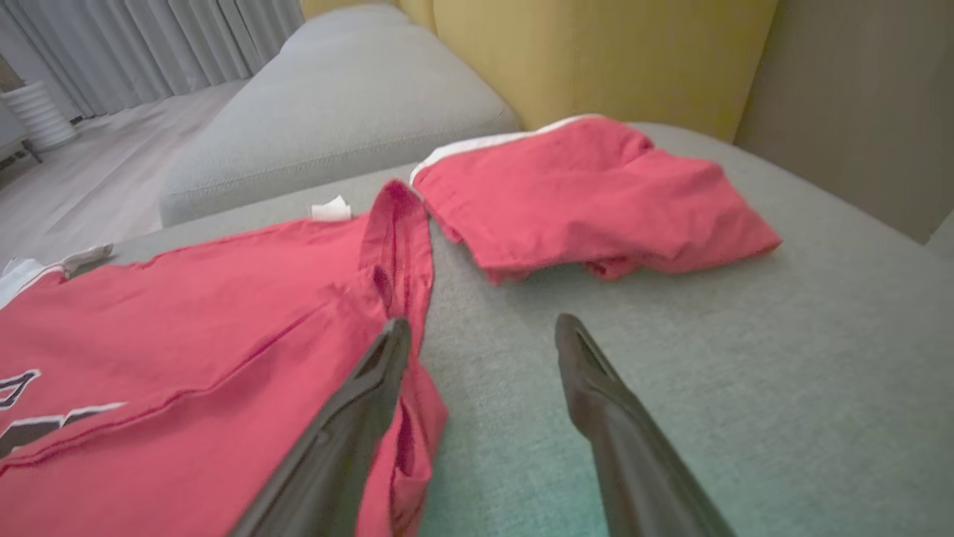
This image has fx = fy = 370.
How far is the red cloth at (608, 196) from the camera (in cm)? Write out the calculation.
Real size ≈ 17.2 cm
Edges: (431, 213), (731, 185)
Apparent size = √((731 - 431)² + (213 - 185)²) = 301 px
Distance from the camera = focal length × real size / apparent size = 370 × 17.2 / 301 = 21.1 cm
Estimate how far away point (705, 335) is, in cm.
16.8
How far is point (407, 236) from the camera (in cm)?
23.5
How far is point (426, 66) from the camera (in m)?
0.70
